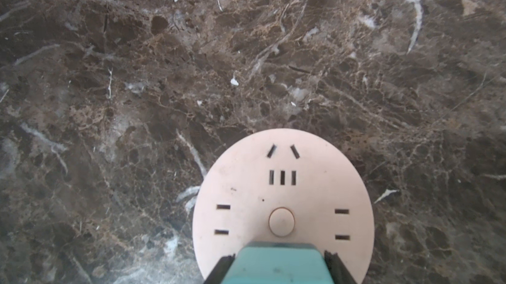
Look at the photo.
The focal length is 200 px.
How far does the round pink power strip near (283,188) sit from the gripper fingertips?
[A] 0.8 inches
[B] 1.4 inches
B
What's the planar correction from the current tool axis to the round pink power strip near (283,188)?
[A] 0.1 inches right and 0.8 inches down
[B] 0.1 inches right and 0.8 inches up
B
